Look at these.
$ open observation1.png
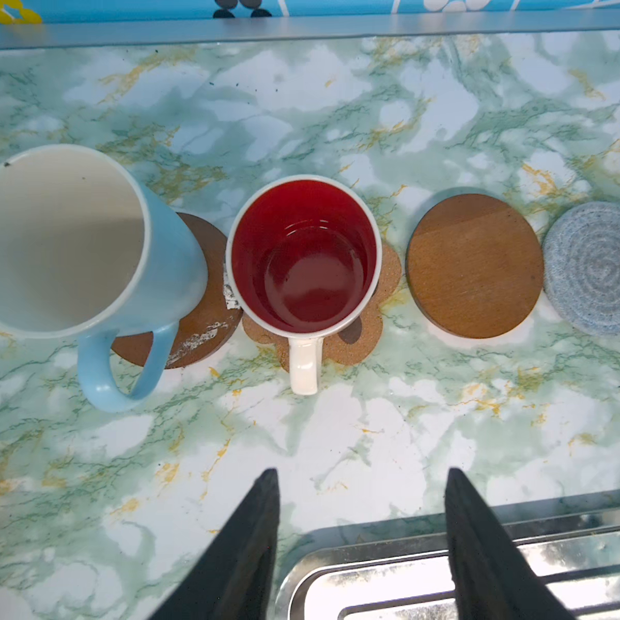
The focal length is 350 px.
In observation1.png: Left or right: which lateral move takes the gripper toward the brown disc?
right
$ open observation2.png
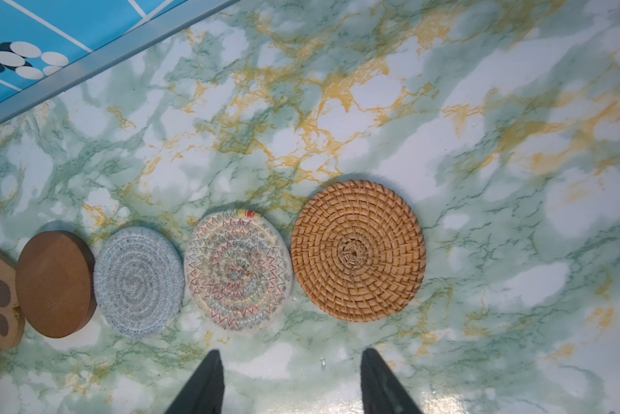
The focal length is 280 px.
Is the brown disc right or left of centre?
left
